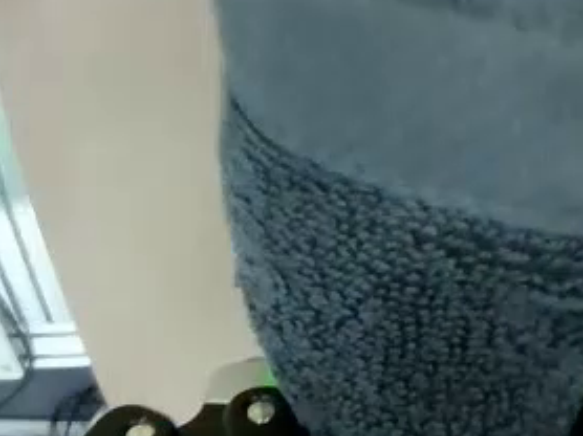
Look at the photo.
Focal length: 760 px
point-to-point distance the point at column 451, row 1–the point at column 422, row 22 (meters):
0.004
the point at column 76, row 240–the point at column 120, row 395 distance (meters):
0.139
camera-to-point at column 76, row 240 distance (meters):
0.451
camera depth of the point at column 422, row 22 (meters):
0.082
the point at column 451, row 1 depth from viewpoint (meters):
0.081
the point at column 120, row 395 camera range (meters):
0.533
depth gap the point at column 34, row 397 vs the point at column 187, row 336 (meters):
0.246
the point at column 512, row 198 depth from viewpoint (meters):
0.085
